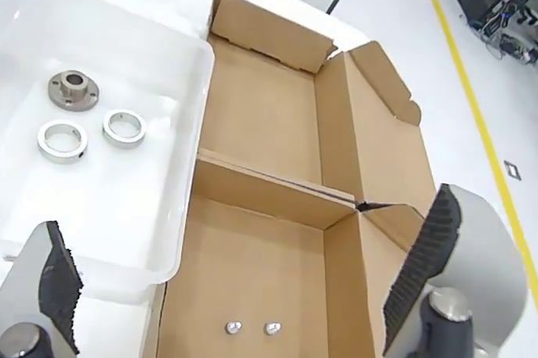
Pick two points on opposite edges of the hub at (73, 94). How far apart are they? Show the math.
Actual size ~ 4.9 cm
Edges: (73, 70), (73, 111)
Apparent size = 111 - 70 = 41 px
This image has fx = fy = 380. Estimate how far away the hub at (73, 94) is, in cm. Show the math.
Distance from the camera = focal length * actual size / apparent size = 380 * 4.9 / 41 = 45.4 cm
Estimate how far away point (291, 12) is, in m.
0.750
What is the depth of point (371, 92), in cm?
69.0
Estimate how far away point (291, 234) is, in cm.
48.1
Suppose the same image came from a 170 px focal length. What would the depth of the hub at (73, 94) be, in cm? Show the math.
Distance from the camera = focal length * actual size / apparent size = 170 * 4.9 / 41 = 20.3 cm
